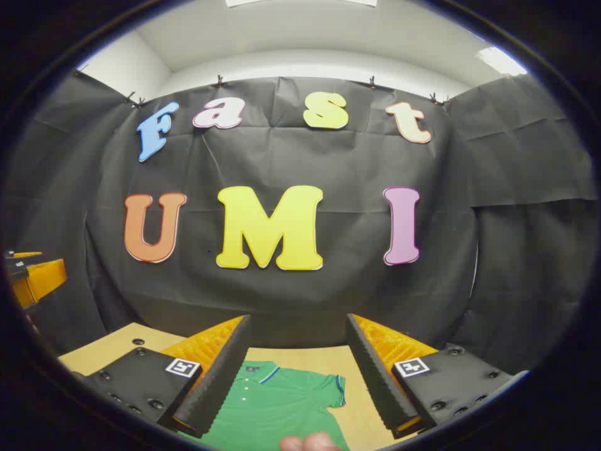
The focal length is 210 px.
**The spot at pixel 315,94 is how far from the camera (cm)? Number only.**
72.7

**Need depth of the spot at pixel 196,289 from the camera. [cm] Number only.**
59.2

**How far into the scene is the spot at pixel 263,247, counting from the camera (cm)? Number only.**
63.0

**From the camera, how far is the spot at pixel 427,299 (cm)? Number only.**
62.9

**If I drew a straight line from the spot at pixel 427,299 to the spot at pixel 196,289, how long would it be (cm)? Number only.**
86.7

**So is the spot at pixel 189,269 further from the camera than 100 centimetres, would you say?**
Nope.

